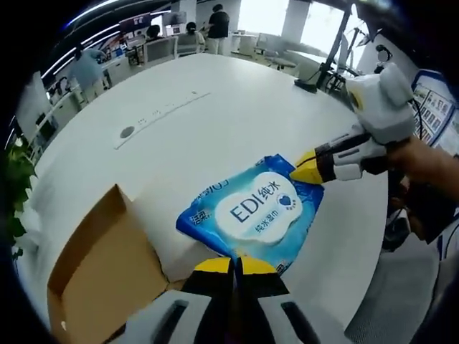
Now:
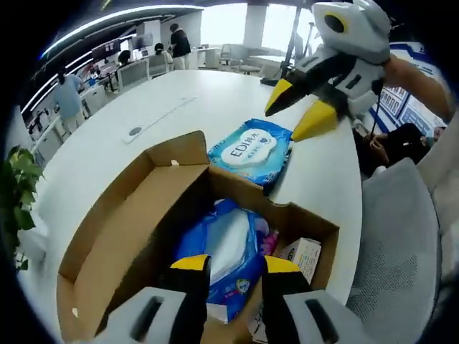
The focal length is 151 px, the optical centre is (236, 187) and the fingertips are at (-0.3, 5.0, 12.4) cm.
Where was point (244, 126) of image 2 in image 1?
[263, 163]
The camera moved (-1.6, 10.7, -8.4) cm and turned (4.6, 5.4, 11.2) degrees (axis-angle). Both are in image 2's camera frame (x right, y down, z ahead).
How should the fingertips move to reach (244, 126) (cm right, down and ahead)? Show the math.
In image 1: (263, 163)
Lens distortion: too large to triangulate
Depth ≈ 29.0 cm
Right of the camera ≈ 1.7 cm
Down from the camera ≈ -12.4 cm
Offset = (right, down, depth) − fingertips = (1.7, -12.4, 29.0) − (-0.3, 5.0, 12.4) = (2.0, -17.4, 16.6) cm
Between the fingers? no
